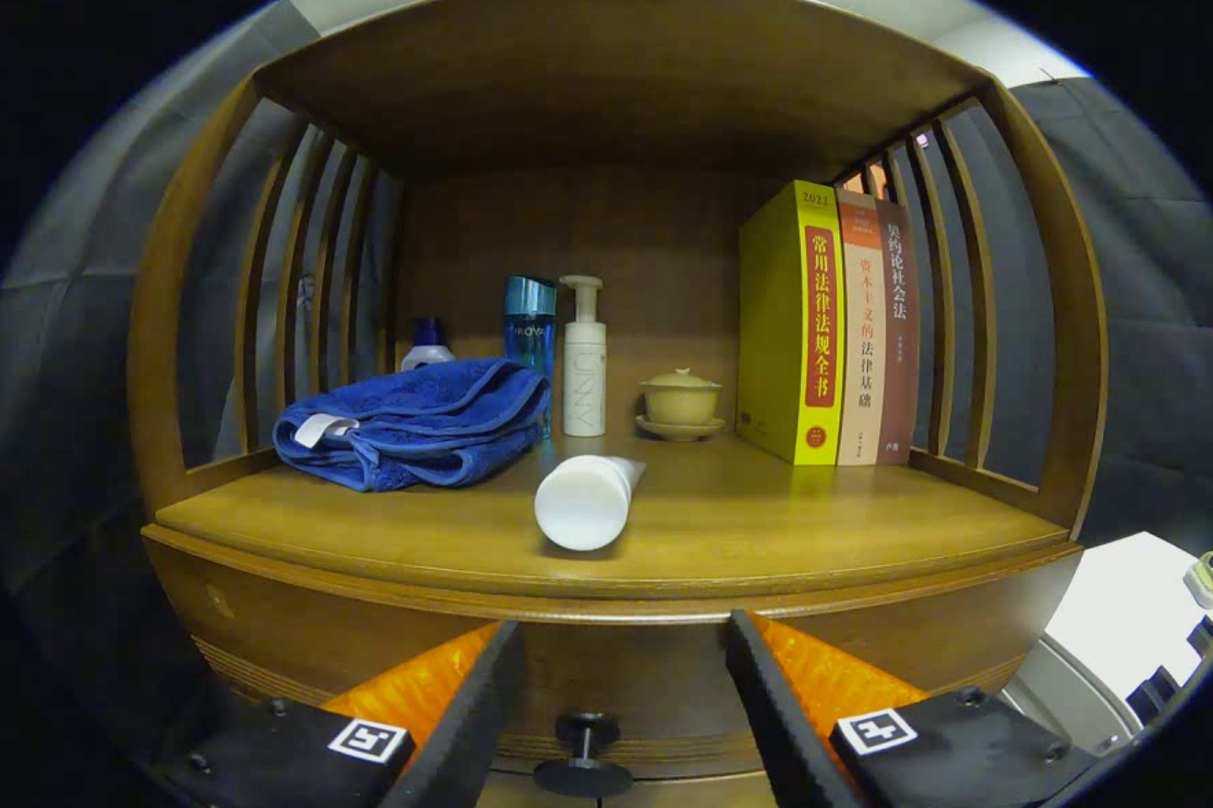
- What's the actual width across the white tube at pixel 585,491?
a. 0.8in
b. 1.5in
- b.
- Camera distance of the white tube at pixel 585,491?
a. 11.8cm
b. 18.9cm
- b.
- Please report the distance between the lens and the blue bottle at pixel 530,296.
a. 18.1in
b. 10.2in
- a.
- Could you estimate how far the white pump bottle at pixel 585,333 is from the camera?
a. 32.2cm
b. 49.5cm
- b.
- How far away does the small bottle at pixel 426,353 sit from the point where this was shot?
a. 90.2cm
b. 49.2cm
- b.
